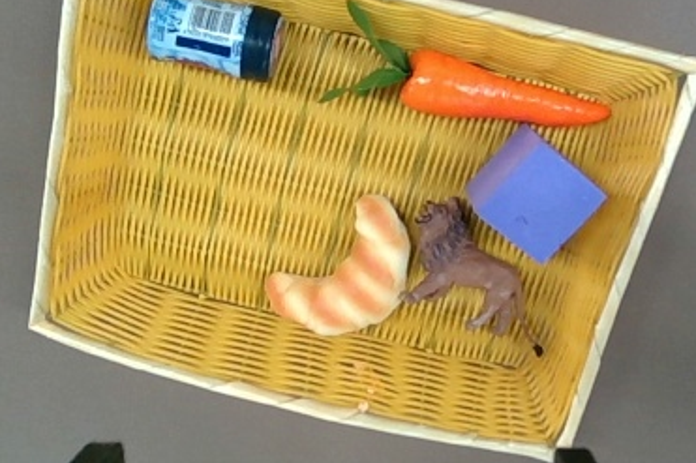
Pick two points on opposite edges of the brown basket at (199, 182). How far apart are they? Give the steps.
Real span ~ 37.4 cm
Opposite edges: (54, 132), (631, 266)
Span in the image = sqrt((631 - 54)**2 + (266 - 132)**2) = 592 px
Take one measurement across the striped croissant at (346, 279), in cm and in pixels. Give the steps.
Real span ~ 10.1 cm
Opposite edges: (299, 321), (405, 229)
Span in the image = sqrt((405 - 299)**2 + (321 - 229)**2) = 140 px
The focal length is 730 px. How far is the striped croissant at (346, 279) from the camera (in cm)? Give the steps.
Distance = focal length * real span / span in the image = 730 * 10.1 / 140 = 52.7 cm
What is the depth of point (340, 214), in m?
0.530
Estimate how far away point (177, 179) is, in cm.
52.8
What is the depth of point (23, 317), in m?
0.567
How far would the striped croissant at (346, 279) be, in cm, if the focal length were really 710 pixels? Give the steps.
Distance = focal length * real span / span in the image = 710 * 10.1 / 140 = 51.2 cm
